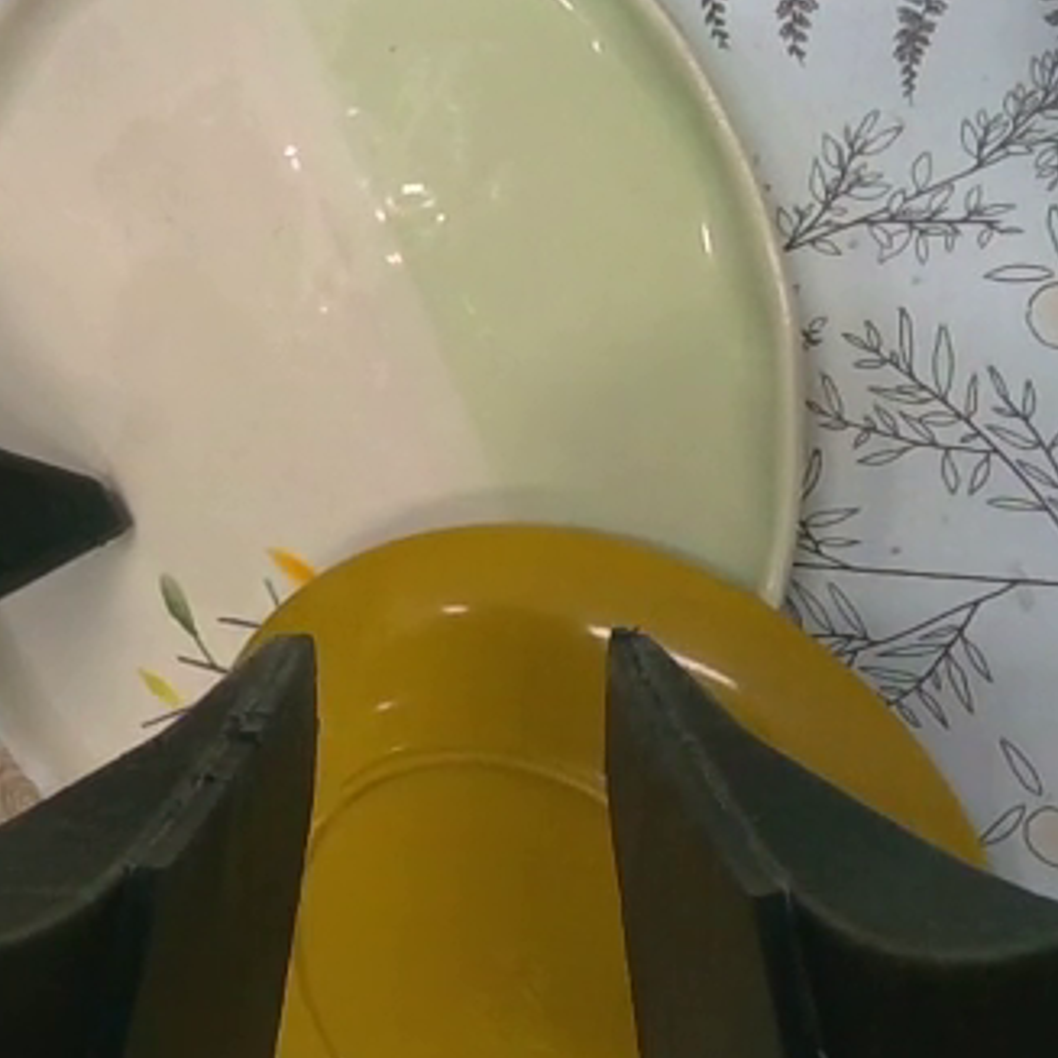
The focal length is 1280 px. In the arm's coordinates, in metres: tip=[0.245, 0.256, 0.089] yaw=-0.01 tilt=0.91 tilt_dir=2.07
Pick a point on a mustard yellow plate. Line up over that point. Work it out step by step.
Mustard yellow plate: pixel (457, 1030)
Going straight down, the gripper lands at: (635, 600)
Error right in the picture: about -0.030 m
Error up in the picture: about -0.076 m
Picture right, in the arm's axes = (cos(yaw), sin(yaw)) = (cos(-0.01), sin(-0.01)) = (1.000, -0.010)
Picture up, in the arm's axes = (-sin(yaw), cos(yaw)) = (0.010, 1.000)
Move = error right * picture right + error up * picture up = -0.030 * (1.000, -0.010) + (-0.076) * (0.010, 1.000) = (-0.031, -0.076) m
Goal = tip + move = (0.245, 0.256) + (-0.031, -0.076) = (0.214, 0.180) m
Length of the move = sqrt((-0.031)^2 + (-0.076)^2) = 0.082 m
Lined up already (within 0.02 m)? 0.082 >= 0.02, so no
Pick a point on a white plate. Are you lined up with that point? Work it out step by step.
White plate: pixel (344, 228)
Going straight down, the gripper lands at: (635, 600)
Error right in the picture: about -0.067 m
Error up in the picture: about 0.060 m
Picture right, in the arm's axes = (cos(yaw), sin(yaw)) = (cos(-0.01), sin(-0.01)) = (1.000, -0.010)
Picture up, in the arm's axes = (-sin(yaw), cos(yaw)) = (0.010, 1.000)
Move = error right * picture right + error up * picture up = -0.067 * (1.000, -0.010) + 0.060 * (0.010, 1.000) = (-0.066, 0.061) m
Goal = tip + move = (0.245, 0.256) + (-0.066, 0.061) = (0.179, 0.317) m
Length of the move = sqrt((-0.066)^2 + 0.061^2) = 0.090 m
Lined up (within 0.02 m)? 0.090 >= 0.02, so no
